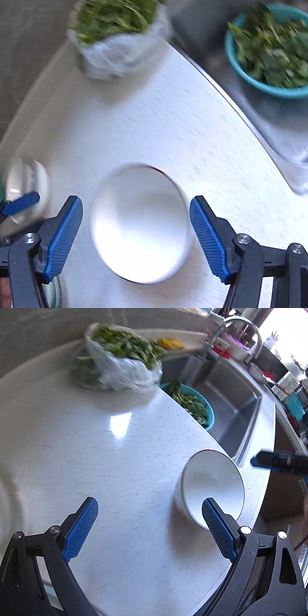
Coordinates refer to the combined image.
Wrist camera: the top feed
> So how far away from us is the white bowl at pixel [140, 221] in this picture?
21.2 cm
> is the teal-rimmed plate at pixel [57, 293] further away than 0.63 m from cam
no
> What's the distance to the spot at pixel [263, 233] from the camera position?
16.3 cm
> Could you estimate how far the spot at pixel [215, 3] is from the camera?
34.3 cm
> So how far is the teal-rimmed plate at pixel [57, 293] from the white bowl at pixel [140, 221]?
25.4 cm
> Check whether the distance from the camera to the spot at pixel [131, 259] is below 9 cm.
no
